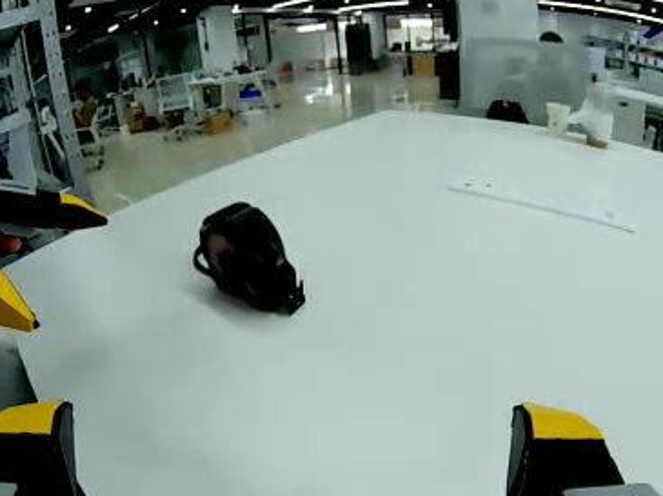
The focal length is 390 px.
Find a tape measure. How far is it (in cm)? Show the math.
Location: (247, 257)
Endpoints: (206, 217), (297, 308)
Apparent size = √((297 - 206)² + (308 - 217)²) = 129 px
True size ≈ 11.6 cm
Depth = focal length · true size / apparent size = 390 · 11.6 / 129 = 35.1 cm
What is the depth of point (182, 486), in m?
0.183
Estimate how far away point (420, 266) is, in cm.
37.2
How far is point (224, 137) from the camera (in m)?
4.269
